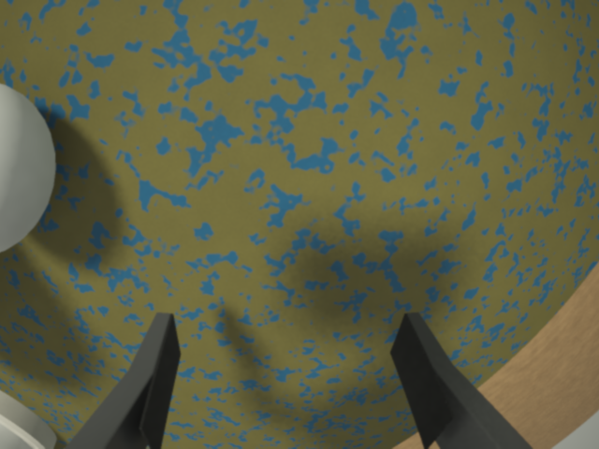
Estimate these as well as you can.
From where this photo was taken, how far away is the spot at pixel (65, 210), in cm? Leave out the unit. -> 9.3
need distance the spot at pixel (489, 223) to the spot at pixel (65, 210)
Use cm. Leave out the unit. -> 14.8
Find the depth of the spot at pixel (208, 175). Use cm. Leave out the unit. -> 9.3
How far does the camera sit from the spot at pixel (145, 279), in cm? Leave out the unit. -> 10.8
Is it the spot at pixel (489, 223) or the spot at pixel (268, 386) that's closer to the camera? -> spot at pixel (489, 223)
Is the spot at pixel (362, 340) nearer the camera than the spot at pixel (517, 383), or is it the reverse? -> spot at pixel (362, 340)
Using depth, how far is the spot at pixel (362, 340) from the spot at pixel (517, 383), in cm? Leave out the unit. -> 190.0
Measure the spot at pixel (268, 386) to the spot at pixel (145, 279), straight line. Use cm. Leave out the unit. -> 7.6
